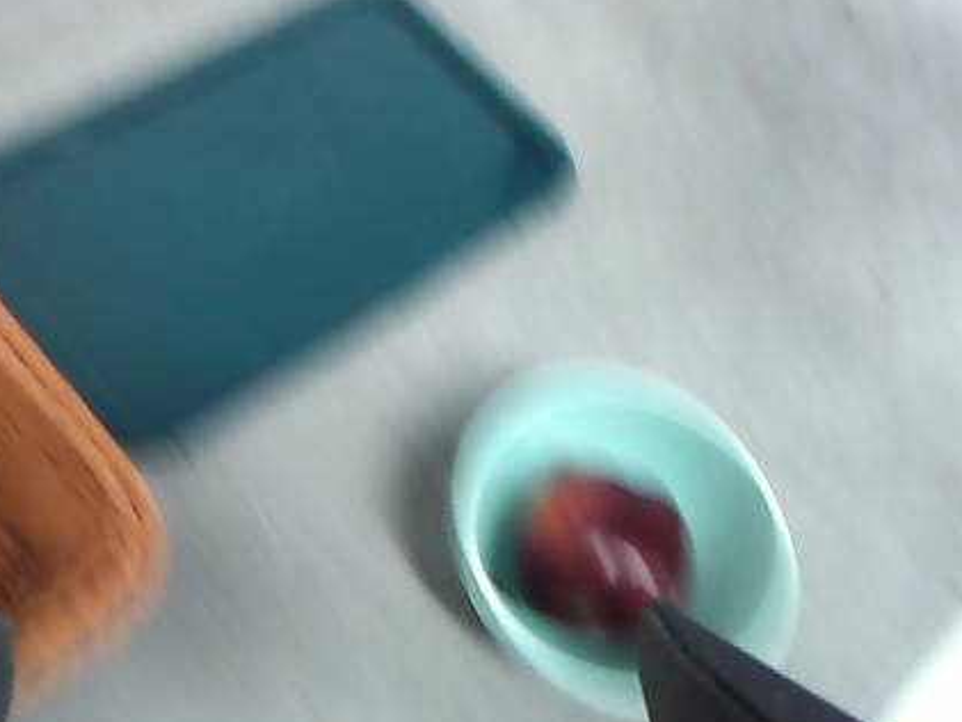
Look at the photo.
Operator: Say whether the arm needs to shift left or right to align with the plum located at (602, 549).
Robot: Right
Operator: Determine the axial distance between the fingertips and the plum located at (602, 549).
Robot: 0.213 m
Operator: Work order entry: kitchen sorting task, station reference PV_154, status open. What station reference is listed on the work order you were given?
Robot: The station reference is PV_154.
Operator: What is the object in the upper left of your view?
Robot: A dark teal rectangular tray
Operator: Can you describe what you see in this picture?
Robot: A blurry view of a gray surface with a mint-green bowl holding a dark red, plum-like fruit next to a black gripper tip, a dark teal tray, and the corner of a brown wooden object at the left.
